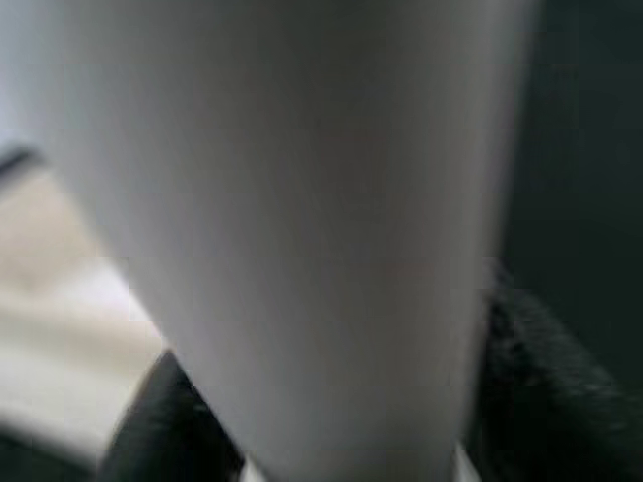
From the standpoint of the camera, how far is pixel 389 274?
4.9 centimetres

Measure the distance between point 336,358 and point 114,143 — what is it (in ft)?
0.122

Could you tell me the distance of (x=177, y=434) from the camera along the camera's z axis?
0.198 ft

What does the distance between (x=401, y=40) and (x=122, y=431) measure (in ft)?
0.214

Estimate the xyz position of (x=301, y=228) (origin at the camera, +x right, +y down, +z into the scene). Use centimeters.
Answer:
(-0.2, -0.1, 4.4)

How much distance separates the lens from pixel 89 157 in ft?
0.142

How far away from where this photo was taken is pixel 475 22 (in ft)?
0.128

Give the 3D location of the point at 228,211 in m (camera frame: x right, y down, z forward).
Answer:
(-0.010, -0.002, 0.042)

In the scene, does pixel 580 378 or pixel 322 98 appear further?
pixel 580 378

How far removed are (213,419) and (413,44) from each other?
2.34 inches

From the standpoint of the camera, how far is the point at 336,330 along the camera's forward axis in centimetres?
5.2

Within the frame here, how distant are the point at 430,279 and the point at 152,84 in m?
0.038

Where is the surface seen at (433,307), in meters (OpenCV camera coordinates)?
(0.015, 0.010, 0.054)

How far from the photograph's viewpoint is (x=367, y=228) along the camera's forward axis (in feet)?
0.147

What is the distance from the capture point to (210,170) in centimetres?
4.0

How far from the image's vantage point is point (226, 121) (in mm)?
38

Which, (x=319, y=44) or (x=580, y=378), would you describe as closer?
(x=319, y=44)

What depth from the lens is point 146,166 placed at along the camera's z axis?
0.042 metres
